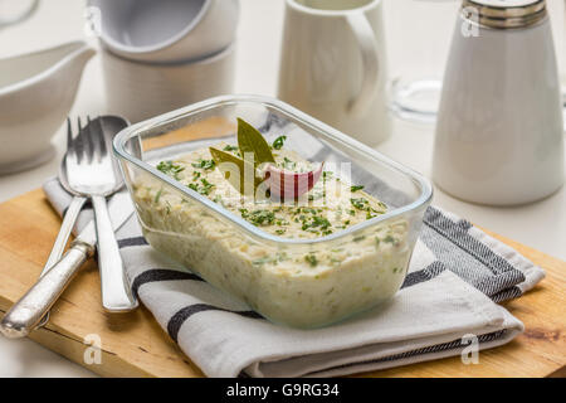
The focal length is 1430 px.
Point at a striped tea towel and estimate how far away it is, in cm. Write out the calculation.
Location: (346, 345)
Edge pixels: (150, 307), (542, 277)
Apparent size = sqrt((542 - 150)^2 + (307 - 277)^2) = 393 px
Actual size: about 22.2 cm
Distance = focal length * actual size / apparent size = 1430 * 22.2 / 393 = 80.8 cm
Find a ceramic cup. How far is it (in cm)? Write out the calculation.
Location: (164, 83)
Edge pixels: (106, 92), (233, 73)
Apparent size = sqrt((233 - 106)^2 + (92 - 73)^2) = 128 px
Actual size: about 9.6 cm
Distance = focal length * actual size / apparent size = 1430 * 9.6 / 128 = 107.2 cm
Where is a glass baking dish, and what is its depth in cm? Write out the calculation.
Location: (255, 249)
Edge pixels: (115, 151), (406, 267)
Apparent size = sqrt((406 - 115)^2 + (267 - 151)^2) = 313 px
Actual size: about 17.7 cm
Distance = focal length * actual size / apparent size = 1430 * 17.7 / 313 = 80.9 cm
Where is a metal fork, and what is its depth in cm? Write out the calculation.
Location: (68, 214)
Edge pixels: (43, 325), (78, 119)
Apparent size = sqrt((78 - 43)^2 + (325 - 119)^2) = 209 px
Actual size: about 13.5 cm
Distance = focal length * actual size / apparent size = 1430 * 13.5 / 209 = 92.4 cm
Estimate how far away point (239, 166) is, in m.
0.855
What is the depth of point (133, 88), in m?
1.069
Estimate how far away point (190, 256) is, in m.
0.838
